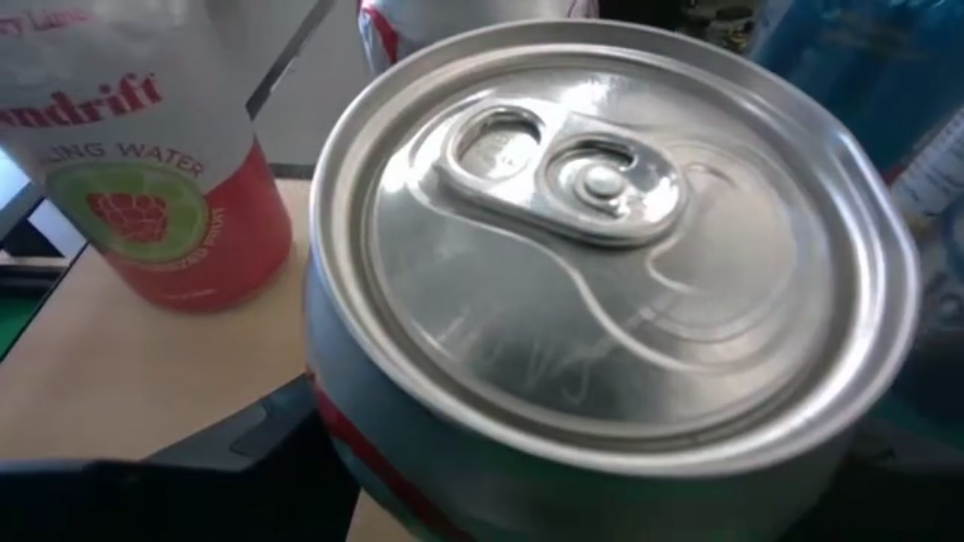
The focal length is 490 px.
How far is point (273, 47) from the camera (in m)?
2.50
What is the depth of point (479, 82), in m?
0.08
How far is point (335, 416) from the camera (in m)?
0.06
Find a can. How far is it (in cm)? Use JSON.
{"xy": [610, 292], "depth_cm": 6.0}
